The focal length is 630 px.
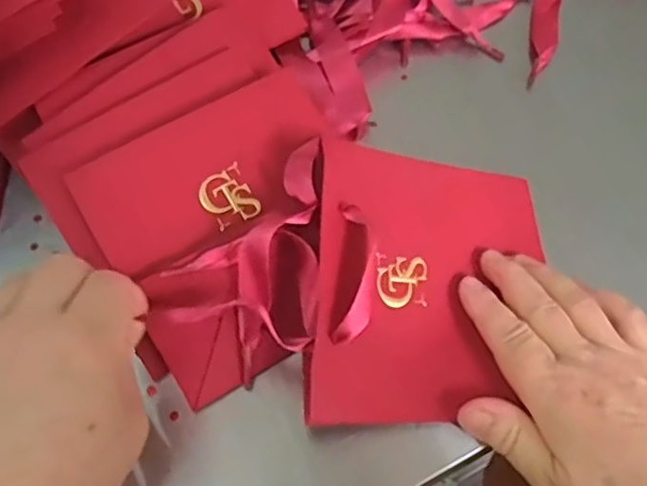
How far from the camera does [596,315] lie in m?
0.318

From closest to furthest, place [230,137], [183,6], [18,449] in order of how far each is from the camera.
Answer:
[18,449] → [230,137] → [183,6]

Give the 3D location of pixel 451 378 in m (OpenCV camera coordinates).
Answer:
(0.064, 0.068, 0.316)

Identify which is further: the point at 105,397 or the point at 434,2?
the point at 434,2

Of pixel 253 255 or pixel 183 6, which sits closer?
pixel 253 255

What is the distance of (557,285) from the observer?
328 mm

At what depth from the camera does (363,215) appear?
0.322 m

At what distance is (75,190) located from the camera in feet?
1.095

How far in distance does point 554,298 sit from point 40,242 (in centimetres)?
29.3

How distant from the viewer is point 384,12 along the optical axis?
417mm

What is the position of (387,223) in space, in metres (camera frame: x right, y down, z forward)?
(0.034, -0.010, 0.330)

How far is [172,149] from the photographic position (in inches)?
14.02

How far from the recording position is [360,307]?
12.36 inches

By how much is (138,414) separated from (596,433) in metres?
0.197

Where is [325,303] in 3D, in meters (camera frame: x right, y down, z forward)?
(0.001, 0.030, 0.306)

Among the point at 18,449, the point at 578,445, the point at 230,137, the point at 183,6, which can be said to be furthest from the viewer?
the point at 183,6

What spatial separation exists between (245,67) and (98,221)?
0.127m

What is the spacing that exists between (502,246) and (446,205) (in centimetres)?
4.1

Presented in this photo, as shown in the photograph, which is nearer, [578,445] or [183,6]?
[578,445]

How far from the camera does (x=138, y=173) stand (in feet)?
1.135

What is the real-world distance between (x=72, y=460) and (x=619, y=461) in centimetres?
22.1

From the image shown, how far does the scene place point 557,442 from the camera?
0.282 metres

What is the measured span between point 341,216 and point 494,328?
0.095 meters
